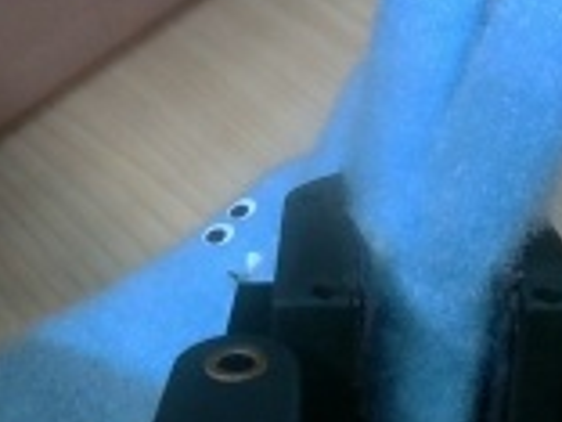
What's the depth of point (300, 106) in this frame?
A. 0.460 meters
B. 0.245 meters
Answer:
B
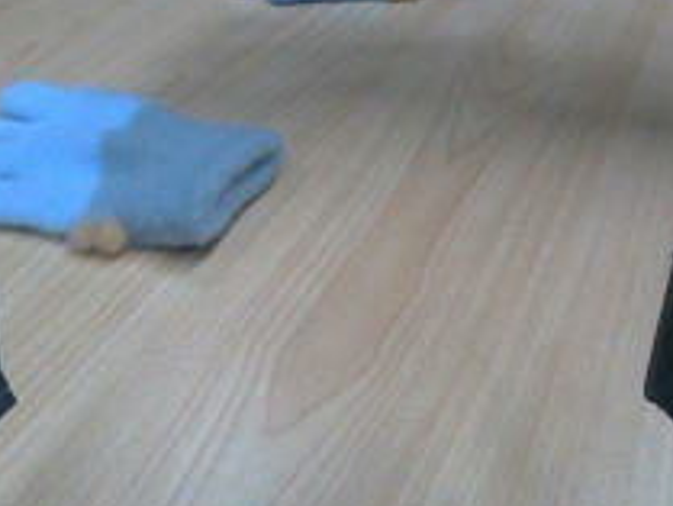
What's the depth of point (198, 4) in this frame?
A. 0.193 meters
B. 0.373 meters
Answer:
B
